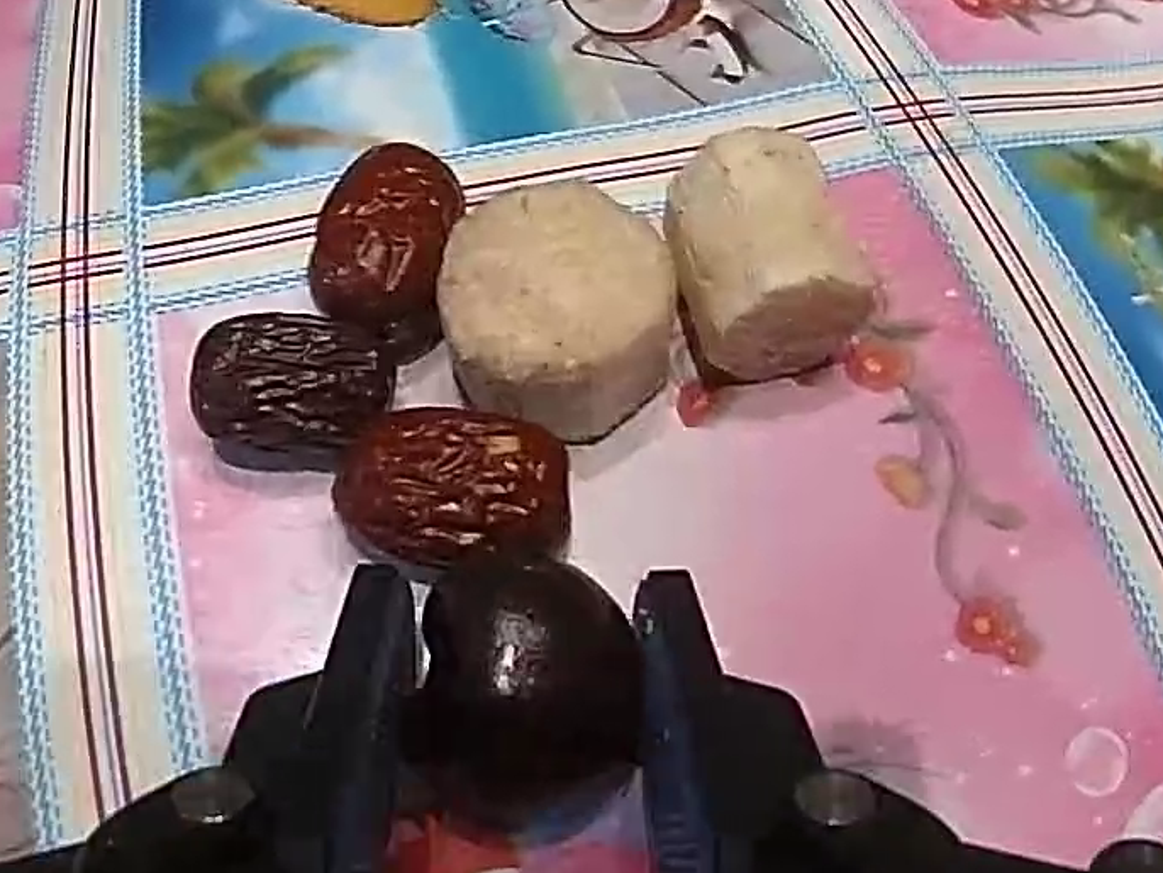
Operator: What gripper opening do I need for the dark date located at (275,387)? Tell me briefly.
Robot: Approximately 2.7 centimeters.
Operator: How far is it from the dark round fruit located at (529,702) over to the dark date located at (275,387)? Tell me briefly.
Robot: roughly 5.3 centimeters
